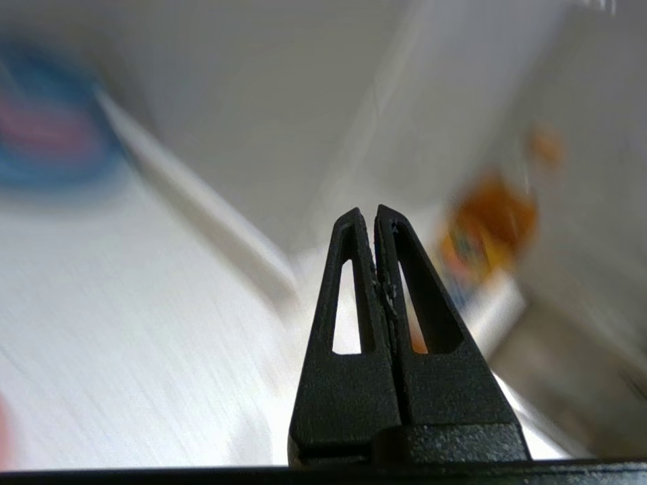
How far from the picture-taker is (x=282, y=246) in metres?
0.465

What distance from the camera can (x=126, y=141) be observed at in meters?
0.552

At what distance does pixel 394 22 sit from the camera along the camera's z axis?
32.5cm

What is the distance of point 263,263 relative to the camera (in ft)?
1.503

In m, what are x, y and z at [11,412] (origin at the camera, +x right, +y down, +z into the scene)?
(-0.197, 0.107, 0.279)

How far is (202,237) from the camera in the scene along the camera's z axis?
496 millimetres

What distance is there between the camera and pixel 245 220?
0.482 metres

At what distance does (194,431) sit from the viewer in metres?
0.309

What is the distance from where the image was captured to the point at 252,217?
477 mm

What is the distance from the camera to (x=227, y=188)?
0.491 meters
